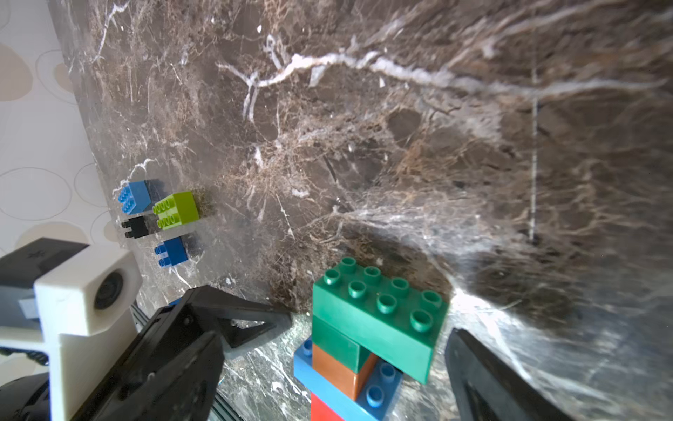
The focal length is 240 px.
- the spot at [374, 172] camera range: 12.7 centimetres
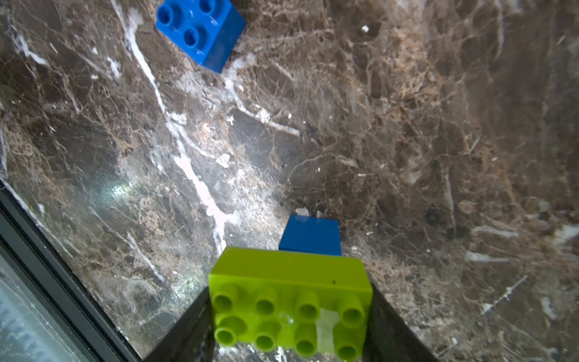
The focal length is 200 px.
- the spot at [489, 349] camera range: 13.7 centimetres
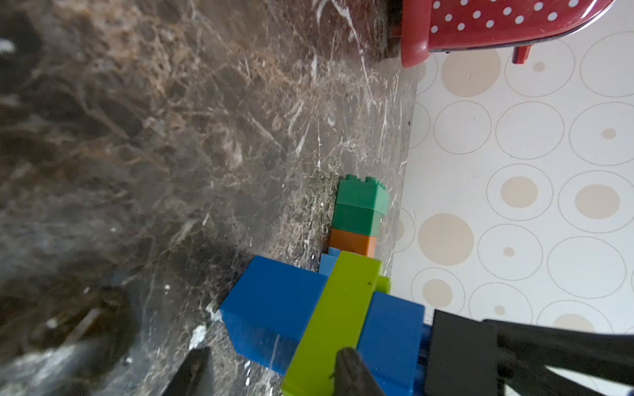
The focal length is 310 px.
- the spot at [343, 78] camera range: 23.8 centimetres
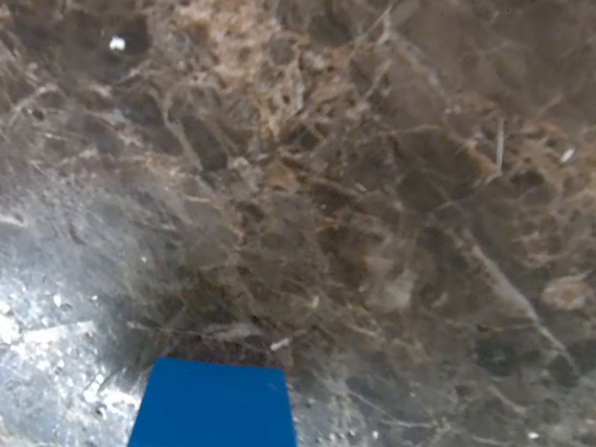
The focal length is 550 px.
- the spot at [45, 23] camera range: 11.4 centimetres
